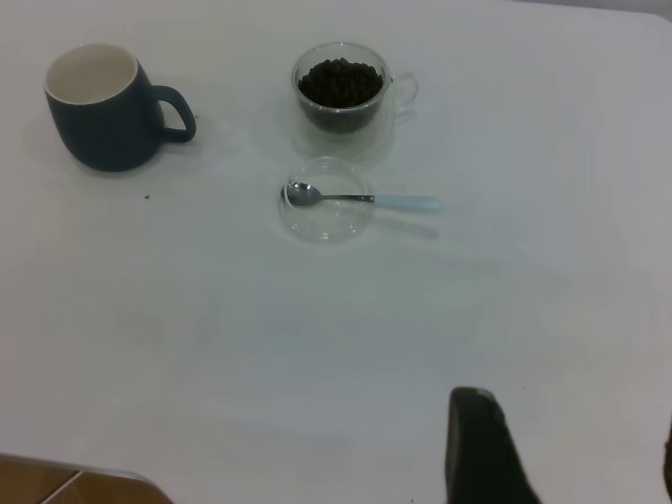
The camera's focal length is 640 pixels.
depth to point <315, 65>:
57.0 cm
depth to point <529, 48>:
66.1 cm
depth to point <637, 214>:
55.4 cm
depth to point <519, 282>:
52.1 cm
